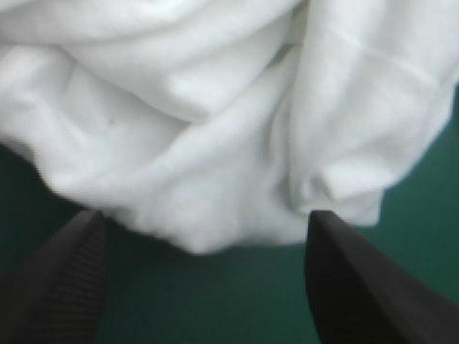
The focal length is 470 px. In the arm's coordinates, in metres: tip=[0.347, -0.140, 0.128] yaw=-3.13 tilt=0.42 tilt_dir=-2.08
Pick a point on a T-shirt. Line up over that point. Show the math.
T-shirt: pixel (210, 76)
Spot straight below the gripper: (187, 215)
Offset right in the picture: about 0.007 m
Offset up in the picture: about 0.045 m
Picture right, in the arm's axes = (cos(yaw), sin(yaw)) = (cos(-3.13), sin(-3.13)) = (-1.000, -0.012)
Picture up, in the arm's axes = (-sin(yaw), cos(yaw)) = (0.012, -1.000)
Move = offset right * picture right + offset up * picture up = 0.007 * (-1.000, -0.012) + 0.045 * (0.012, -1.000) = (-0.006, -0.045) m
Target = tip + move = (0.347, -0.140) + (-0.006, -0.045) = (0.341, -0.185) m
Length of the move = sqrt((-0.006)^2 + (-0.045)^2) = 0.045 m
Lined up before moving (within 0.02 m)? 0.045 >= 0.02, so no
